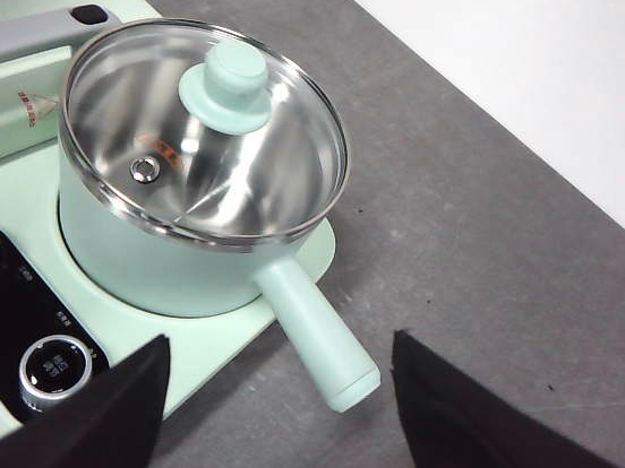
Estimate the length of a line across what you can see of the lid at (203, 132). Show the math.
Actual size ≈ 15.4 cm
Edges: (63, 100), (347, 166)
Size in pixels = √((347 - 63)² + (166 - 100)²) = 292 px
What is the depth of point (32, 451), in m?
0.074
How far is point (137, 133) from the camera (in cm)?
30.2
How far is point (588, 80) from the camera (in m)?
0.577
